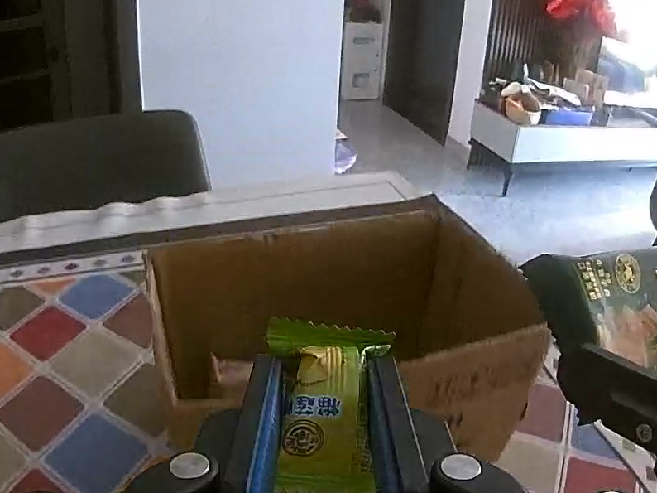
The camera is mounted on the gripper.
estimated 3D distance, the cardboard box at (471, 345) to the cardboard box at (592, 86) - 275.2 cm
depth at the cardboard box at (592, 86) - 243.9 cm
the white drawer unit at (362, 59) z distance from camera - 359.8 cm
